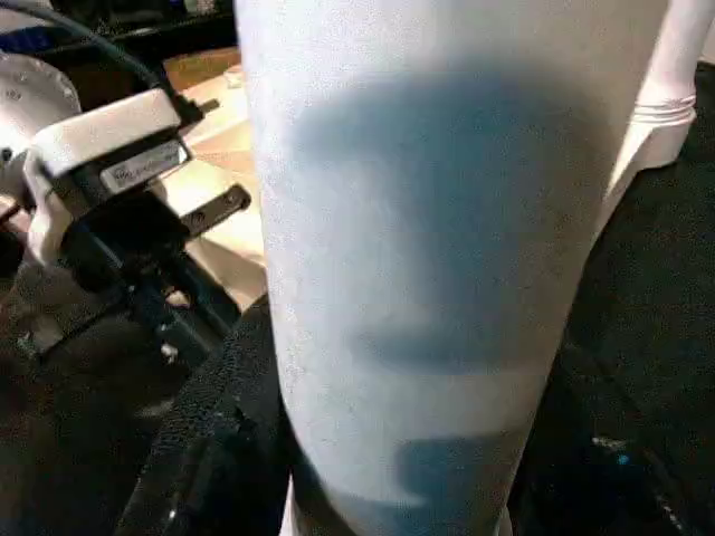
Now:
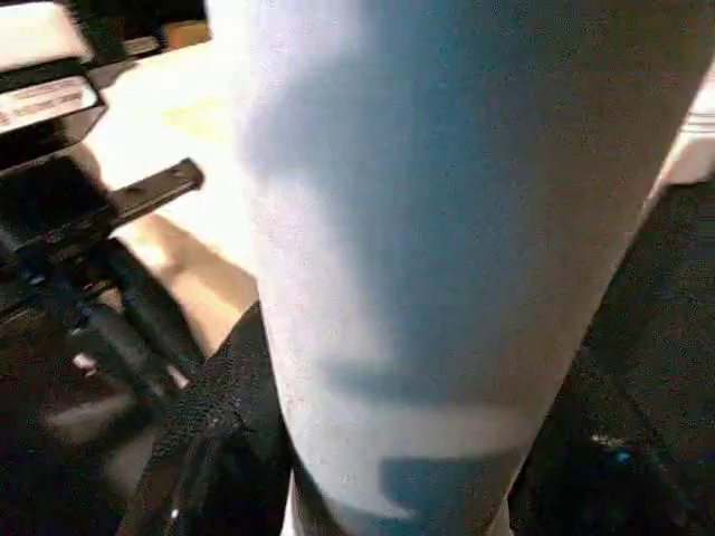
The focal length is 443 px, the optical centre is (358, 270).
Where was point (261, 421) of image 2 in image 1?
on the gripper
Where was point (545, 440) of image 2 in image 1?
on the gripper
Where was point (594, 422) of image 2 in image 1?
on the gripper
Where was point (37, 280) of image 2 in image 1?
[132, 289]
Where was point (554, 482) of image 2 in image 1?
on the gripper
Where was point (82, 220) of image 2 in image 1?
[164, 239]
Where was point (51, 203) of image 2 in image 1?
[142, 228]
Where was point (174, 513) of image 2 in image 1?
on the gripper
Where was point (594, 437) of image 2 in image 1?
on the gripper
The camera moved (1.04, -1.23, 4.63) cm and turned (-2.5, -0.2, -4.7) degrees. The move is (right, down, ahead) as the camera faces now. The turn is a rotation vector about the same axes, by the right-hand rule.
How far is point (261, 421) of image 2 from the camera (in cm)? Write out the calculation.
Same point in image 1: it moves with the camera, so can't triangulate
Depth: about 7.2 cm
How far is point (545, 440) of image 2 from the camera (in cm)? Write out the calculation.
Same point in image 1: it moves with the camera, so can't triangulate
Depth: about 7.3 cm
